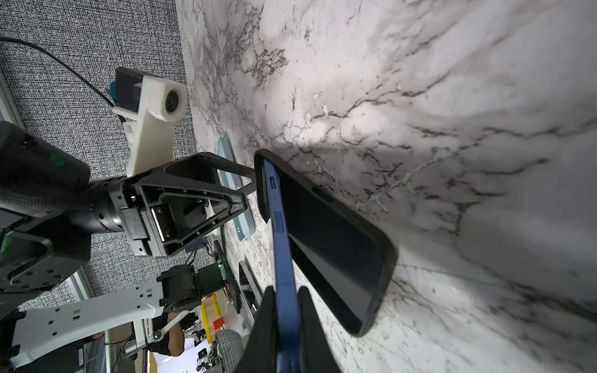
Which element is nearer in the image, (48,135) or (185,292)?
(185,292)

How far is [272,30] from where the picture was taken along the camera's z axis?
16.4 centimetres

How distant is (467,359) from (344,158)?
0.318 feet

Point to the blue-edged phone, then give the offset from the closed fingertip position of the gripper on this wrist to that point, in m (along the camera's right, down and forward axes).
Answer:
(284,261), offset (-0.002, -0.018, -0.007)

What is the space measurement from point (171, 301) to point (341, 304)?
1.452ft

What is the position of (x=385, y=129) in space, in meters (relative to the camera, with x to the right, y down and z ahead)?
(0.044, -0.022, 0.097)

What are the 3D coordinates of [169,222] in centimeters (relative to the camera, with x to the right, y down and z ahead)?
(-10.3, 3.4, 17.8)

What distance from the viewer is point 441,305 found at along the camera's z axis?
8.9cm

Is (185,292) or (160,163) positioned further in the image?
(185,292)

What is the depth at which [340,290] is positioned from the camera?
137mm

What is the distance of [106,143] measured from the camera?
59.3 centimetres

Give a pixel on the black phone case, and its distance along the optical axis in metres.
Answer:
(384, 255), 0.103 metres

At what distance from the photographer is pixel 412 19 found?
3.13 inches

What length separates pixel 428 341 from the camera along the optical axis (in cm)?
9.7

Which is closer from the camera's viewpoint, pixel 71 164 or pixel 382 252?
pixel 382 252

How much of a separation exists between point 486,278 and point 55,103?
821 mm

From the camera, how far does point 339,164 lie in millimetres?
127

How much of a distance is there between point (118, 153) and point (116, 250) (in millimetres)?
304

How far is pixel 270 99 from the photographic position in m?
0.19
